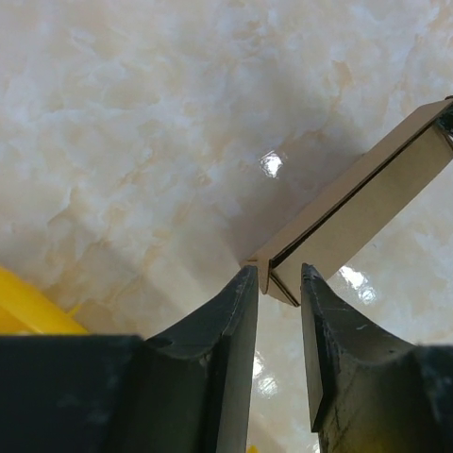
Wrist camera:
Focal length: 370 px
How far is the box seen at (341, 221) laterally from where the fingertips are?

Roughly 3.2 centimeters right.

The yellow tray seen at (5, 306) sideways from the fingers: how far?

12.4 centimeters left.

how much further forward from the gripper tips to the box

Roughly 4.3 centimeters ahead of the tips.

Depth estimate for the yellow tray seen at (5, 306), please.

About 16.6 centimeters.

